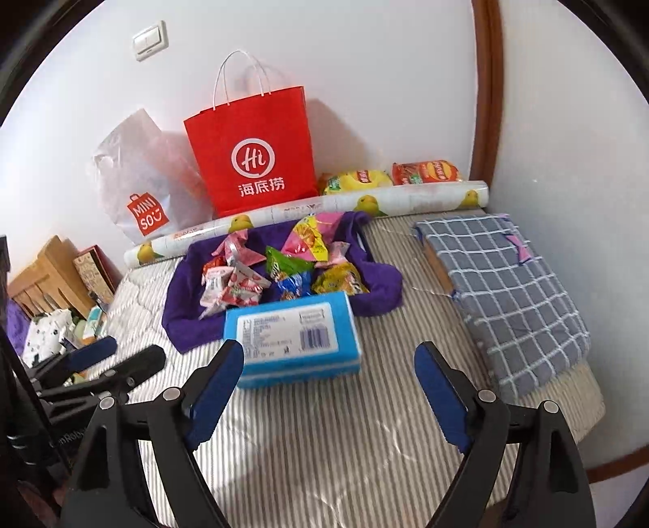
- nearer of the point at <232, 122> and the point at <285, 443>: point at <285, 443>
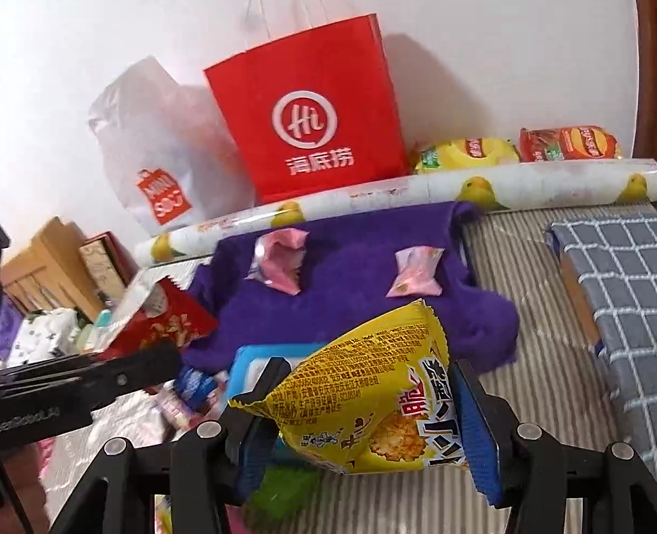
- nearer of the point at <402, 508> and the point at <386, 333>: point at <386, 333>
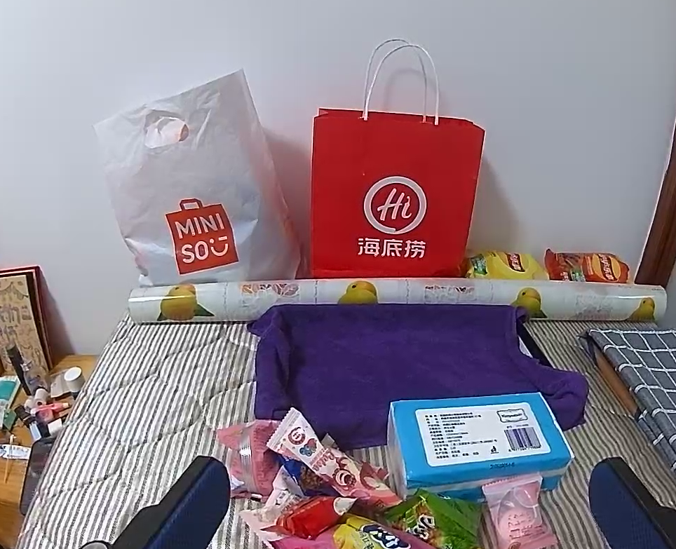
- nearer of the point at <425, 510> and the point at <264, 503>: point at <425, 510>
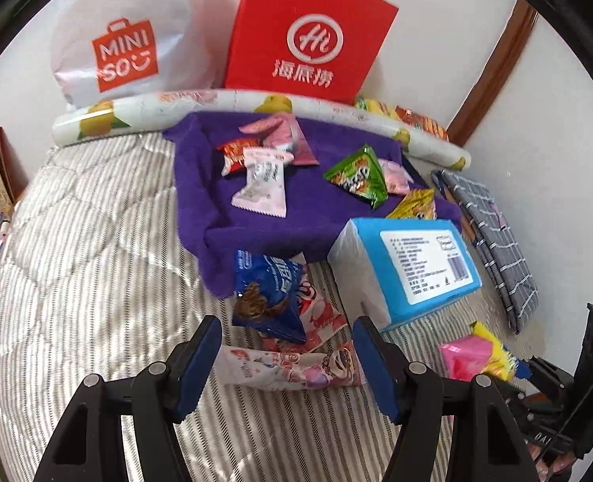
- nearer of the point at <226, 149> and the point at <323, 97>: point at <226, 149>
